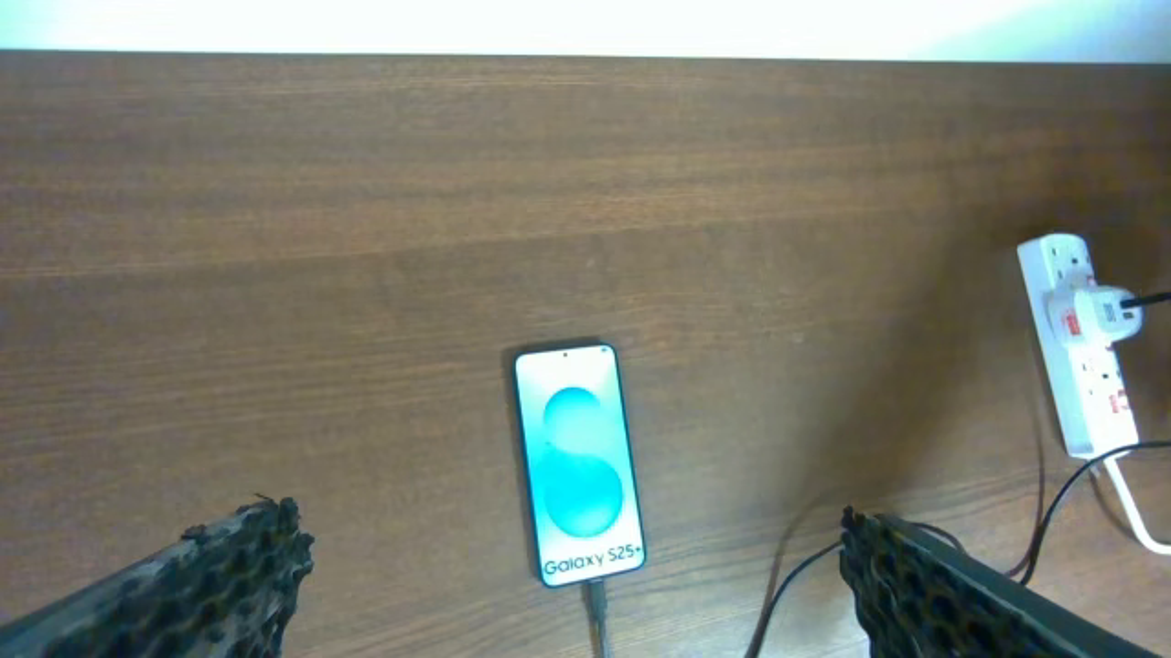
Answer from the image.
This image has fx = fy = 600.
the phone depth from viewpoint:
41 centimetres
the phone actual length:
16 centimetres
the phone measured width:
7 centimetres
